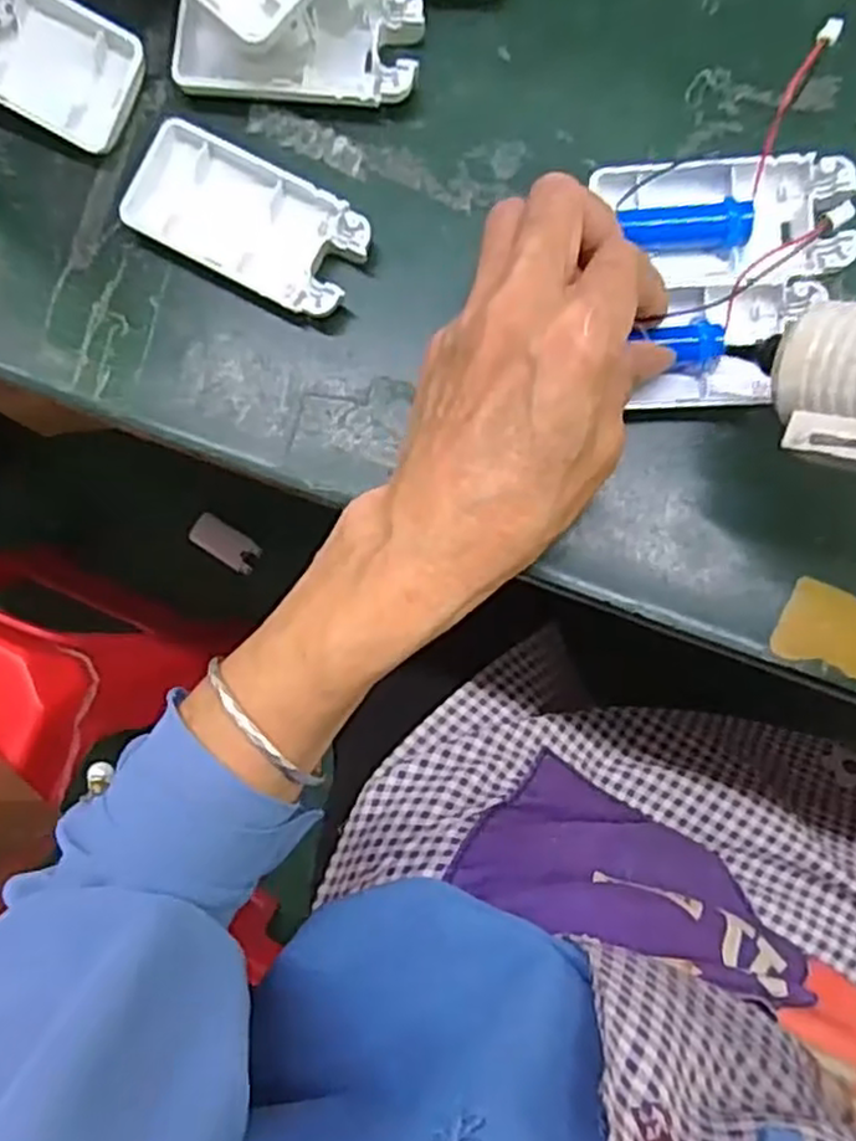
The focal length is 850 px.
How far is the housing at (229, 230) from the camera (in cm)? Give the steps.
Endpoints: (146, 150), (364, 264)
Real size: about 9.5 cm
Size in pixels = sqrt((364 - 146)^2 + (264 - 150)^2) = 246 px
Distance = focal length * real size / size in pixels = 850 * 9.5 / 246 = 32.8 cm
